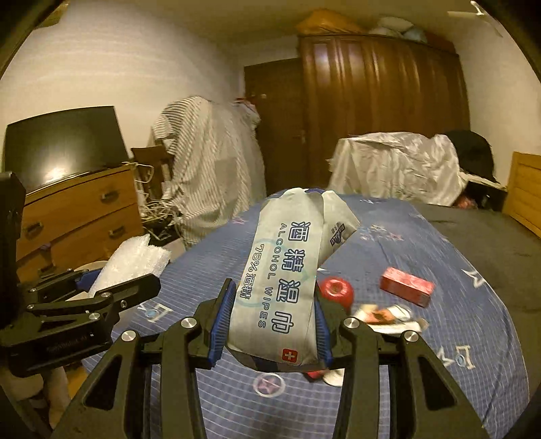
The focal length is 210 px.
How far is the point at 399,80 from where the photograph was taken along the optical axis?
4.409ft

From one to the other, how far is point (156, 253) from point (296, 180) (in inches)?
102.72

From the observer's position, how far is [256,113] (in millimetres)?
2300

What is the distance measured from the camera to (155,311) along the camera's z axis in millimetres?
353

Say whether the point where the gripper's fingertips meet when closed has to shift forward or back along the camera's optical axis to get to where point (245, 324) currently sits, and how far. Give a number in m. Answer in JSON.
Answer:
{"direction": "back", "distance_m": 0.031}

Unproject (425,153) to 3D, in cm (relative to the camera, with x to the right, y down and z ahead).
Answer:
(123.4, -63.0, 123.7)

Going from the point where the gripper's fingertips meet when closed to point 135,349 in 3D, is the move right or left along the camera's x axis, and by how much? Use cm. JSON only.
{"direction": "left", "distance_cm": 5.0}

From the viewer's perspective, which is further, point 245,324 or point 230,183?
point 230,183

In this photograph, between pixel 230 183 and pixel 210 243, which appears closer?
pixel 210 243

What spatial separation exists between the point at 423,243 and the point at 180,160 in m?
1.516

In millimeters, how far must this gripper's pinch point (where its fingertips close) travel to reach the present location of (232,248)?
509

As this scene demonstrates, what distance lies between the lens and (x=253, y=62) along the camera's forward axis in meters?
2.161

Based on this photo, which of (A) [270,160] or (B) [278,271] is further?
(A) [270,160]

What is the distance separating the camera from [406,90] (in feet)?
4.464

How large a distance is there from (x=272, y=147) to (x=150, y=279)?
2.685 m

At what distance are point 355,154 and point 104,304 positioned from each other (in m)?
1.593

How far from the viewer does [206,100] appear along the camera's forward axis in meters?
1.386

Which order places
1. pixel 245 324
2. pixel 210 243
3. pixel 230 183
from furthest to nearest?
pixel 230 183
pixel 210 243
pixel 245 324

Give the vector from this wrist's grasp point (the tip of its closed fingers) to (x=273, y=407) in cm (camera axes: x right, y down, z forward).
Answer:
(0.3, 18.1, 6.3)

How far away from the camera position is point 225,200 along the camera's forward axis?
1.547 meters

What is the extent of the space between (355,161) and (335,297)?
4.322 feet

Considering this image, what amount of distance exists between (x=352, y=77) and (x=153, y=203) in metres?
2.109

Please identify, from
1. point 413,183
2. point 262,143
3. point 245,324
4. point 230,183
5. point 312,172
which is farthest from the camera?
point 262,143

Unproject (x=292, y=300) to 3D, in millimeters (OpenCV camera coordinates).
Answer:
(11, 33, 96)

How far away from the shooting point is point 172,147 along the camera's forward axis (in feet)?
4.667

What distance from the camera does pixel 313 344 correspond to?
8.4 cm

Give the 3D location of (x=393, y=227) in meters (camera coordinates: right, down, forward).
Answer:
(0.498, -0.021, 0.743)
